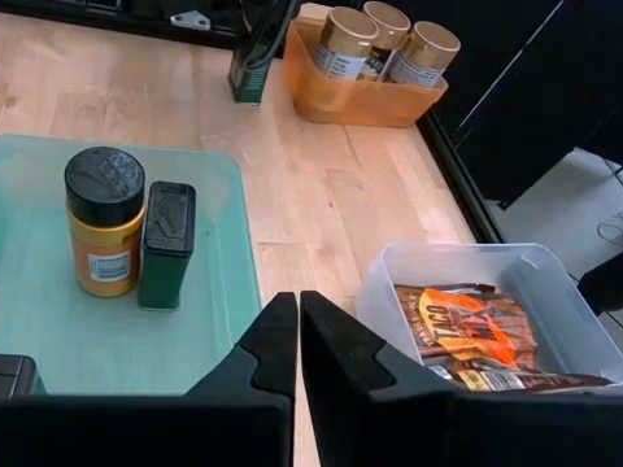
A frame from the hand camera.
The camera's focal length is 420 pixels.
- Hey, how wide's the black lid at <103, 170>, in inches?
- 1.6 inches
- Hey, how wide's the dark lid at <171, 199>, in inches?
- 1.2 inches
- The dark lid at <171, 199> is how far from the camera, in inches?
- 11.0 inches
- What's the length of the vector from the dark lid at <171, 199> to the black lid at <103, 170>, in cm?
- 5.1 centimetres
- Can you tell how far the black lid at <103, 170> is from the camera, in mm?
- 243 millimetres
